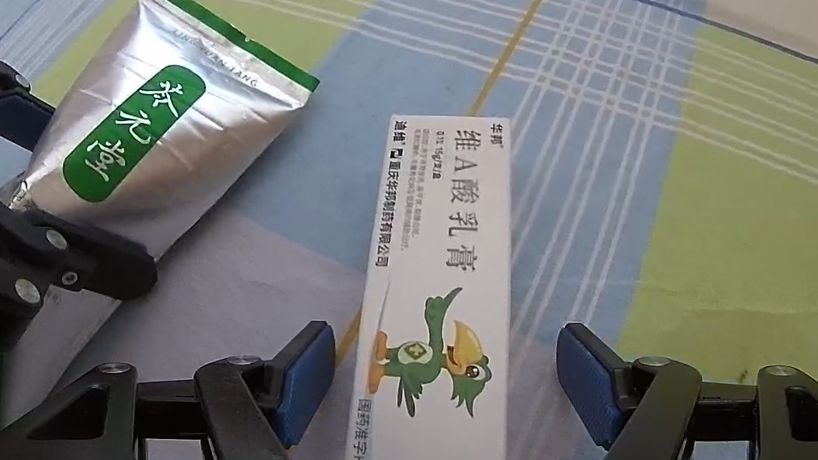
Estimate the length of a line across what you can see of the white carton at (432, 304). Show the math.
Actual size ≈ 3.8 cm
Endpoints: (363, 303), (508, 307)
Apparent size = √((508 - 363)² + (307 - 303)²) = 145 px
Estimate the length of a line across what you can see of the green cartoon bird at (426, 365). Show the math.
Actual size ≈ 3.0 cm
Endpoints: (368, 388), (481, 345)
Apparent size = √((481 - 368)² + (388 - 345)²) = 121 px
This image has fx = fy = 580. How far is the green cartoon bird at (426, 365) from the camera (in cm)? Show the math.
Depth = focal length · actual size / apparent size = 580 · 3.0 / 121 = 14.4 cm
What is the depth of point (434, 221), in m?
0.162
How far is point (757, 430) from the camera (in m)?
0.071
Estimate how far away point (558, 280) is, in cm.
18.0
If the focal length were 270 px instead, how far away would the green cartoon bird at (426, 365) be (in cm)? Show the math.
Depth = focal length · actual size / apparent size = 270 · 3.0 / 121 = 6.7 cm
